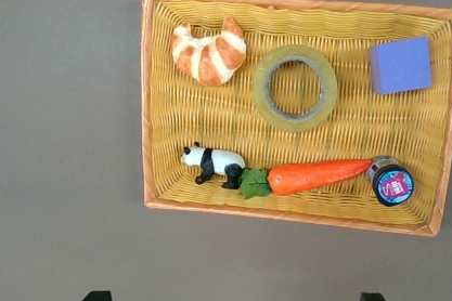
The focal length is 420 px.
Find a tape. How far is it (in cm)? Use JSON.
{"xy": [306, 54], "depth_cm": 52.7}
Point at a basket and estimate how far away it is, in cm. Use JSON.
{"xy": [409, 127], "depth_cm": 57.2}
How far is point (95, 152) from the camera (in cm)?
62.7
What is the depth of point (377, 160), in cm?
56.4
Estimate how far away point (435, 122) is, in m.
0.54
